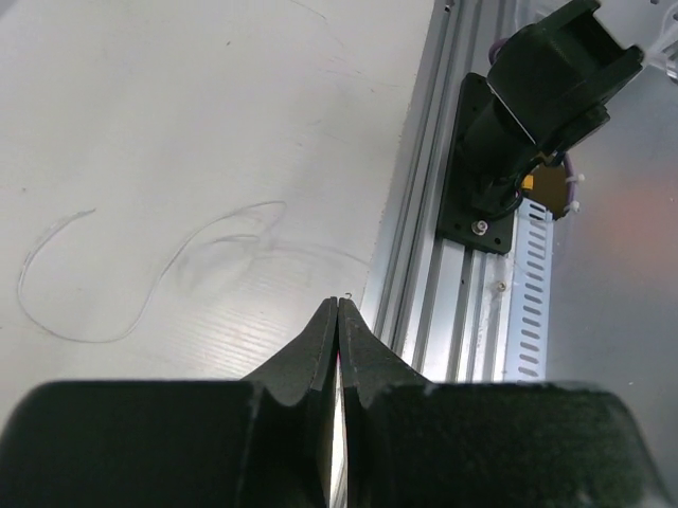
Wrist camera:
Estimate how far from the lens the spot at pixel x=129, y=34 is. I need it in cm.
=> 35.8 centimeters.
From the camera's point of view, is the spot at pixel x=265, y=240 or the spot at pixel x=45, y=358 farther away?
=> The spot at pixel x=265, y=240.
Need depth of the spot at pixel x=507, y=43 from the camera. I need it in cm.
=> 29.0 centimeters.
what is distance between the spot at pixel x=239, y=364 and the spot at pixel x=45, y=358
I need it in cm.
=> 12.1 centimeters.
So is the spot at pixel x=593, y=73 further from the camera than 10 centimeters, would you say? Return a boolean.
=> True
